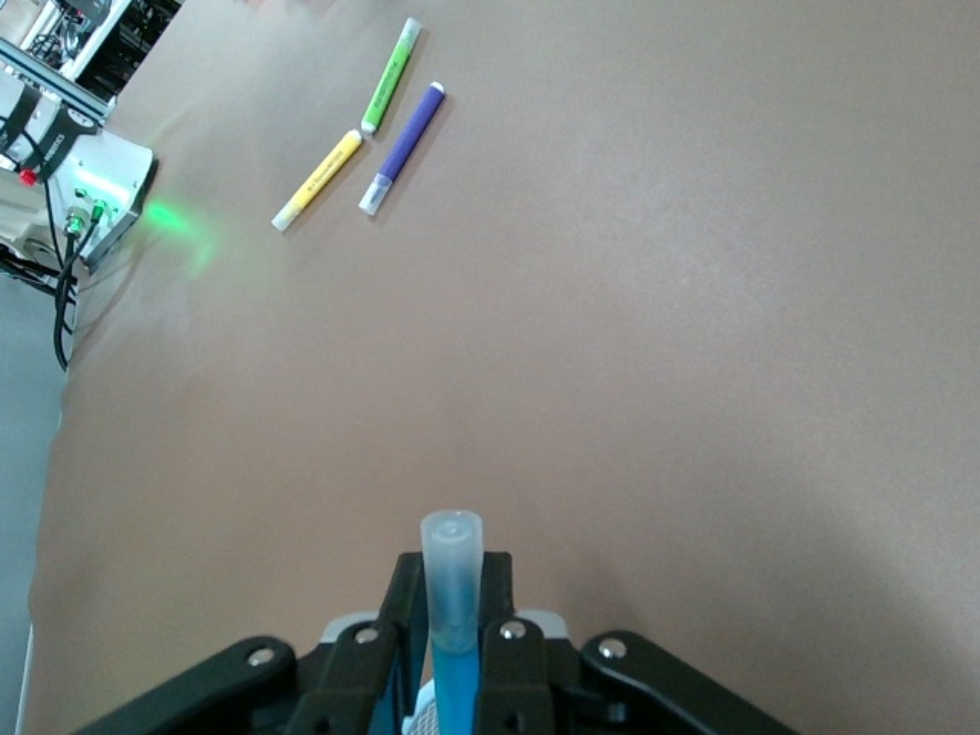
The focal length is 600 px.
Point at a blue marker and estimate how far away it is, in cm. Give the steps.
Location: (434, 95)
Edges: (365, 212), (440, 86)
Size in the image = √((440 − 365)² + (212 − 86)²) = 147 px
Actual size ≈ 13.2 cm
Distance = focal length × actual size / size in the image = 600 × 13.2 / 147 = 53.9 cm
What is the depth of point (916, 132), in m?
0.274
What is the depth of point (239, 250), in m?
0.680
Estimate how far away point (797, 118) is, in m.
0.314
